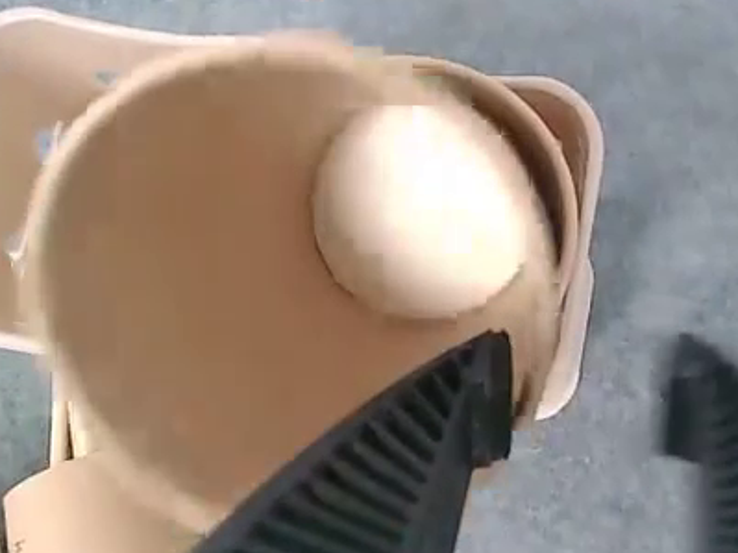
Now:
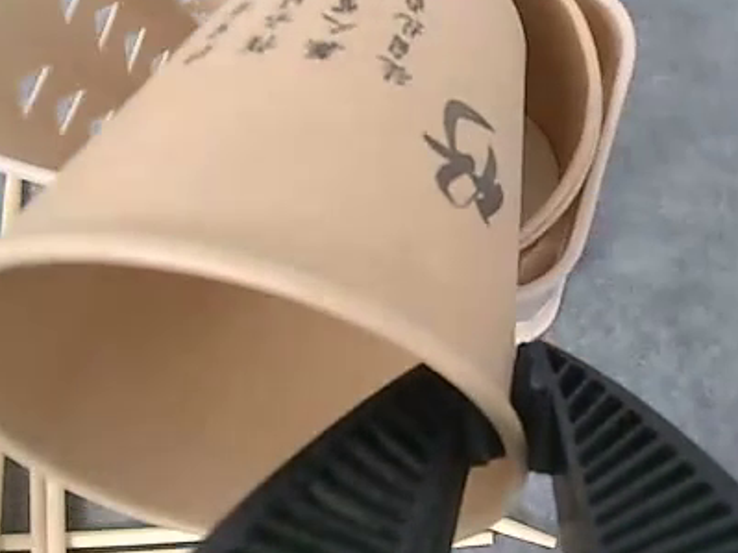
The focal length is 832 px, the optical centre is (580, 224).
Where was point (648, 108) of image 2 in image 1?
[648, 161]
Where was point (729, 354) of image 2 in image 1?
out of view
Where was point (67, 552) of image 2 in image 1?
out of view
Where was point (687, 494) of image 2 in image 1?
on the gripper
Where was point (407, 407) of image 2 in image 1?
on the gripper
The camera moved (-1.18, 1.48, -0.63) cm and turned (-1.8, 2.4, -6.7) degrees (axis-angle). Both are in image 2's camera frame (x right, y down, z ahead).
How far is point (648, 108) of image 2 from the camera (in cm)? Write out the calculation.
In image 1: (648, 161)
Lens distortion: small
With the camera's turn undone = (648, 161) rotated by (1.8, -2.4, 6.7) degrees = (622, 141)
Disparity in y = 141 - 108 = 33 px
Pixels from centre = 141 - 224 = -83 px
Depth = (focal length * move down - pixels from centre * move ahead) / disparity = (832 * 1.48 - (-83) * (-0.63)) / 33 = (1231.36 - 52.29) / 33 = 1179.07 / 33 = 35.7 cm
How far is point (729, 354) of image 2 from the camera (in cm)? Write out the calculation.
In image 1: out of view, so can't triangulate
Depth ~ 33.6 cm
